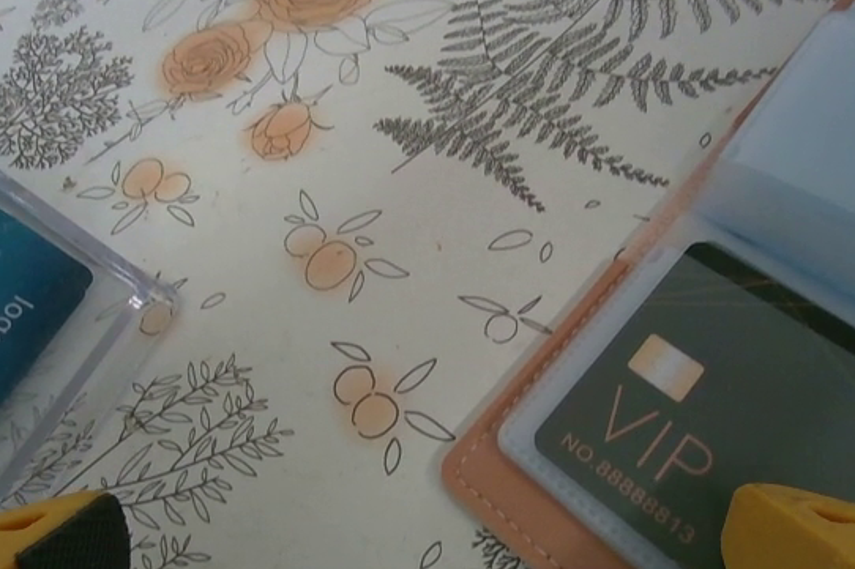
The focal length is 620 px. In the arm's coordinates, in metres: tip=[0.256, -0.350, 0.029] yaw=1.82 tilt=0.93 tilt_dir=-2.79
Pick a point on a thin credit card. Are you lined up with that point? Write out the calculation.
Thin credit card: pixel (729, 383)
Going straight down, the gripper lands at: (439, 536)
Offset right in the picture ≈ 0.053 m
Offset up in the picture ≈ 0.024 m
Picture right, in the arm's axes = (cos(yaw), sin(yaw)) = (cos(1.82), sin(1.82)) = (-0.247, 0.969)
Picture up, in the arm's axes = (-sin(yaw), cos(yaw)) = (-0.969, -0.247)
Move = offset right × picture right + offset up × picture up = 0.053 × (-0.247, 0.969) + 0.024 × (-0.969, -0.247) = (-0.036, 0.045) m
New position = tip + move = (0.256, -0.350) + (-0.036, 0.045) = (0.220, -0.305) m
Distance to move = √((-0.036)² + 0.045²) = 0.058 m
Lined up (within 0.02 m)? 0.058 ≥ 0.02, so no
